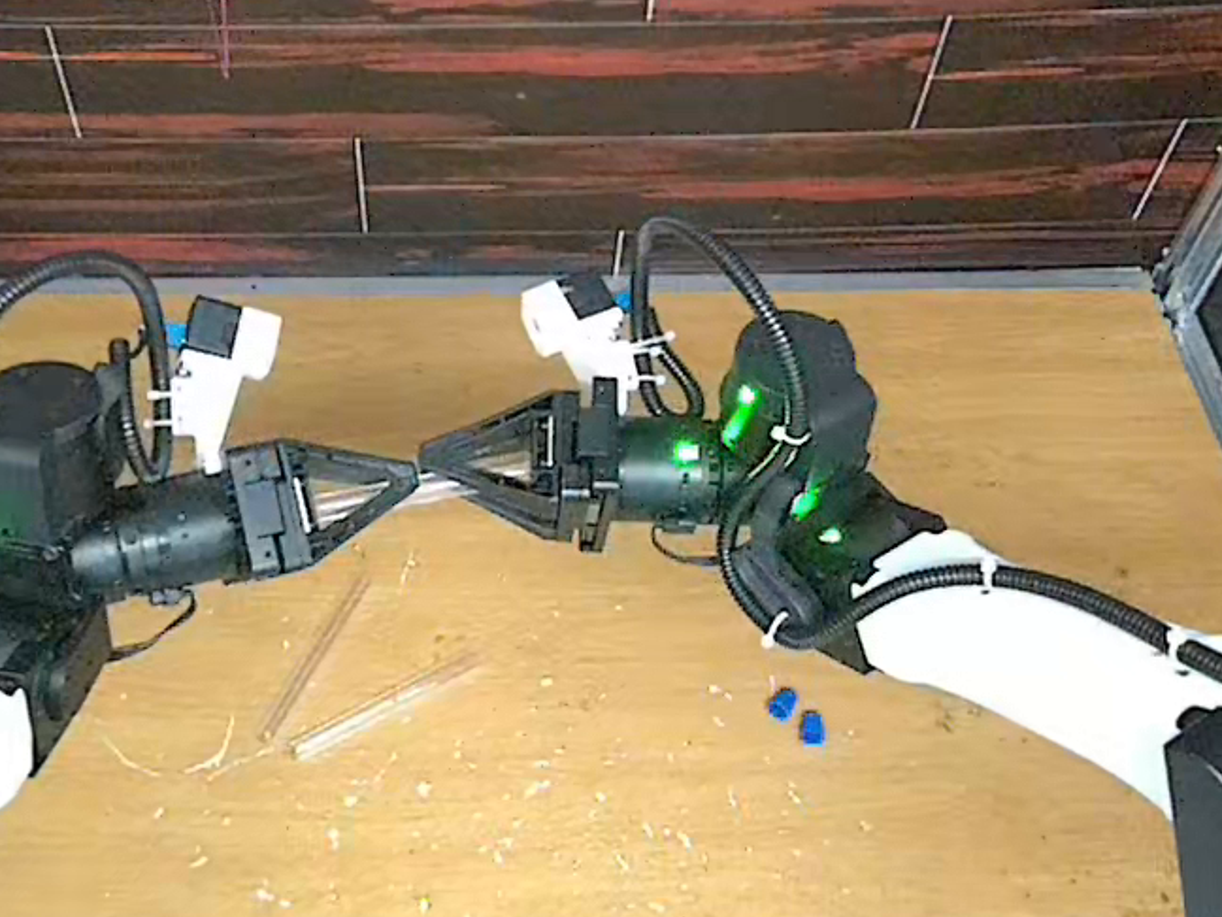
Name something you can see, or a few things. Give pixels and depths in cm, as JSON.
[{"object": "clear test tube", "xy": [349, 606], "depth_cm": 101.0}, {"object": "clear test tube", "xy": [457, 676], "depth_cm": 97.8}]
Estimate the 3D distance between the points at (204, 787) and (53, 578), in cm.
35.1
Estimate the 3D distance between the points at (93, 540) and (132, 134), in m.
0.55
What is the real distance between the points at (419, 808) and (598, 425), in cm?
35.4
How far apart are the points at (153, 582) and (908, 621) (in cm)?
35.2
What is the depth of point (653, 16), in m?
1.03
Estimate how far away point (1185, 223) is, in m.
1.20
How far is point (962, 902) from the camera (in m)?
0.89
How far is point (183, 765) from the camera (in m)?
0.94
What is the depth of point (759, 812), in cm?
91.3
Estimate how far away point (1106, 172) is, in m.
1.15
